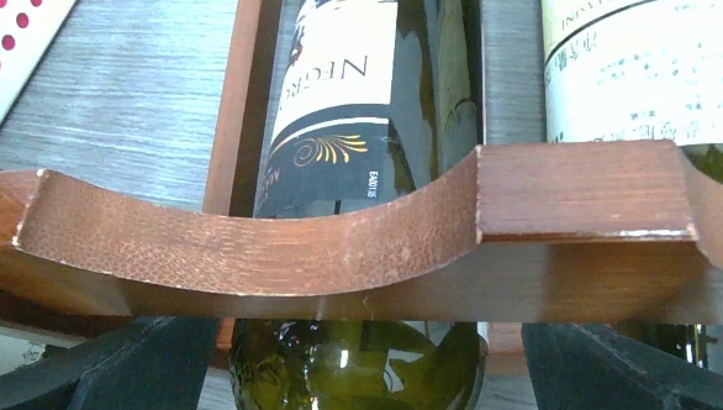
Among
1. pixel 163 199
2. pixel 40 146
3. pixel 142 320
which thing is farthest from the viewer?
pixel 40 146

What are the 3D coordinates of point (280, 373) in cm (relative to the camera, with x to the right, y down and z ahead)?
(-1.9, 4.0, 12.5)

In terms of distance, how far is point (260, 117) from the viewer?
0.777ft

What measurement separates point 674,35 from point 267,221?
13.2cm

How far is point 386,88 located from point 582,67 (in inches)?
2.53

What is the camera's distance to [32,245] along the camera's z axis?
0.083m

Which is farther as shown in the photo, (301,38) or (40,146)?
(40,146)

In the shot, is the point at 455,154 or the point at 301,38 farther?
the point at 301,38

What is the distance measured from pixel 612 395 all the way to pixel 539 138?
0.161m

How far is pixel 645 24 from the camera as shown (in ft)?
0.518

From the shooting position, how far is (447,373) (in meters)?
0.127

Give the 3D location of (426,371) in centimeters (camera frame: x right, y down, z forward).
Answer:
(1.5, 3.9, 12.4)

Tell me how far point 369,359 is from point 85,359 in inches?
2.29

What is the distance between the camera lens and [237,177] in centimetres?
21.4

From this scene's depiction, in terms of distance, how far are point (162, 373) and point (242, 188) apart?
109 millimetres

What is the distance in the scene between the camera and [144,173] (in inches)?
10.78

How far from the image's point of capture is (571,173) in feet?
0.220

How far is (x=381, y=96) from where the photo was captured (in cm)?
15.7

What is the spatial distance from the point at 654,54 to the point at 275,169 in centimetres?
11.6

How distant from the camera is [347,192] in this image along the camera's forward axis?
5.70 inches

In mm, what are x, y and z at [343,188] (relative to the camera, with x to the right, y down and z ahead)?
(-5, -4, 146)

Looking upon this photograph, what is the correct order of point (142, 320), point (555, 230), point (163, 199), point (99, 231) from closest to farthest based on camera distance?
point (555, 230), point (99, 231), point (142, 320), point (163, 199)

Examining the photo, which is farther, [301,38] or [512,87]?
[512,87]
